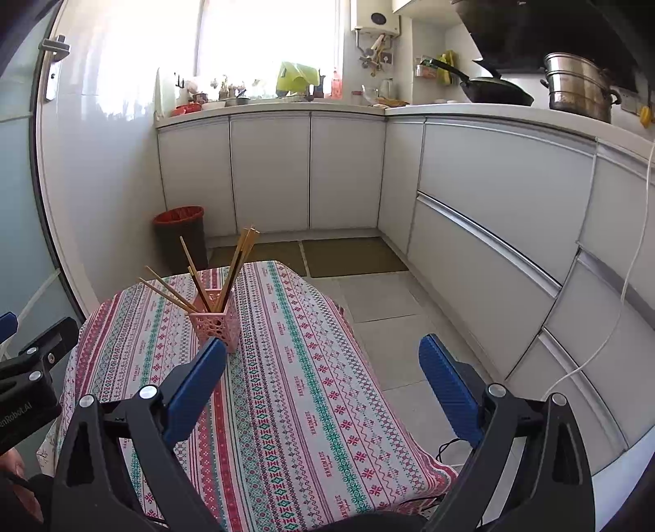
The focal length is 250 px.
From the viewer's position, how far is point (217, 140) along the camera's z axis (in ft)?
3.450

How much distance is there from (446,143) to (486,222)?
0.334 metres

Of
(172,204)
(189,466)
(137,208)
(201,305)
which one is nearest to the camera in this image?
(189,466)

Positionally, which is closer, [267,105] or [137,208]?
[137,208]

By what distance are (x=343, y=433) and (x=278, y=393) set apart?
12.2cm

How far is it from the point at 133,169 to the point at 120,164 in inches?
4.48

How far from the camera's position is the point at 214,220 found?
1268mm

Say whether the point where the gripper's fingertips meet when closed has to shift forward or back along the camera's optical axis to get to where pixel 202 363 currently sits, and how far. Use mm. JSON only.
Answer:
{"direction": "back", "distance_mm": 40}

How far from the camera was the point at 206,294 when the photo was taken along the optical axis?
1.427 feet

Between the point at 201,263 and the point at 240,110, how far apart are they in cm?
78.3

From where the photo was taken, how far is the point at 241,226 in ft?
4.338

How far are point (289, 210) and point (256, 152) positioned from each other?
1.198ft

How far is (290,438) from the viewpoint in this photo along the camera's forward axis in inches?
11.84

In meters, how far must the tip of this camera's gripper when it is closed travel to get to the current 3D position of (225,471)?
0.295

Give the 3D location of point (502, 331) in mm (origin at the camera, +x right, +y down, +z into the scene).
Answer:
(508, 174, 567)

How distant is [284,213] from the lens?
4.375 ft

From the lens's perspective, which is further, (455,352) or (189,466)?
(455,352)

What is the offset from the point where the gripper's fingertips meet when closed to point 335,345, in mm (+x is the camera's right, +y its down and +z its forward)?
(23, 106, 334)

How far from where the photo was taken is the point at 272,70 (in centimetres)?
136.0

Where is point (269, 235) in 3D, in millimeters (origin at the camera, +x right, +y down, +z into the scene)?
(-303, -199, 1394)

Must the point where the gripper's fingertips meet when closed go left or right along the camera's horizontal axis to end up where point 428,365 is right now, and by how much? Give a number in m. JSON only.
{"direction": "right", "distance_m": 0.047}

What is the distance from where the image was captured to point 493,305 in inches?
24.07

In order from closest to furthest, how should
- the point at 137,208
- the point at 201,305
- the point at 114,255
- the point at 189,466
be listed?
the point at 189,466 → the point at 201,305 → the point at 114,255 → the point at 137,208

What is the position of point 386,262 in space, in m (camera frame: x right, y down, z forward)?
(0.327, -0.038, 1.272)

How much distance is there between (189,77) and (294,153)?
1072 mm

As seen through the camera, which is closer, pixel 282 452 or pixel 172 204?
pixel 282 452

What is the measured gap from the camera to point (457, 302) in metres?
0.794
